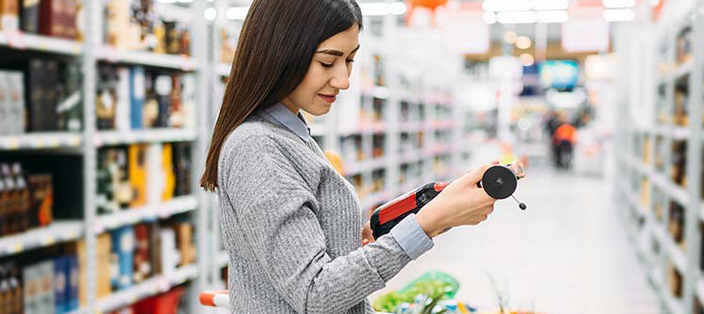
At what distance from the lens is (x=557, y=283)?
636 centimetres

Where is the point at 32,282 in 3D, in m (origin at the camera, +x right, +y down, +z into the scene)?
(-1.28, 0.51, 3.24)

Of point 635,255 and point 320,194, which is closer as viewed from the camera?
point 320,194

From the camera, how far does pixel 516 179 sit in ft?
4.16

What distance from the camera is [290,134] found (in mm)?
1366

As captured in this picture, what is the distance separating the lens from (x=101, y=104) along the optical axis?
11.8 feet

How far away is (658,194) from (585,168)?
12581mm

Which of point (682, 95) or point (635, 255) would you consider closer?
point (682, 95)

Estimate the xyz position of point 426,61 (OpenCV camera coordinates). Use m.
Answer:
(1.09, -1.40, 11.69)

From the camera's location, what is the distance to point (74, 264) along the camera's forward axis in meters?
3.45

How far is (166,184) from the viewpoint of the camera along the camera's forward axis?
4.23 m

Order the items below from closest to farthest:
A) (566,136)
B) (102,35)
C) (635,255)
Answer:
(102,35)
(635,255)
(566,136)

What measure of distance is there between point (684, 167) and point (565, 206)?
265 inches

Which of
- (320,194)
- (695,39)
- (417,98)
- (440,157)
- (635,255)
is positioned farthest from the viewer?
(440,157)

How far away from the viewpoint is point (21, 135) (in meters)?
3.14

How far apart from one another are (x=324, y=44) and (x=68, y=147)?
245cm

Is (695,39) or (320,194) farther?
(695,39)

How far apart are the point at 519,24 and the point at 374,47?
55.2 ft

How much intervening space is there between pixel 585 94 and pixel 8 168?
24719 millimetres

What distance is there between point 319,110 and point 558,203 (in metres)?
11.4

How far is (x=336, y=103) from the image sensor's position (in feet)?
21.3

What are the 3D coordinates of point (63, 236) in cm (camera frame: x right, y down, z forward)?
(-119, 33, 331)

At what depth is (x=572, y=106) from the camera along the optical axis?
2623 cm
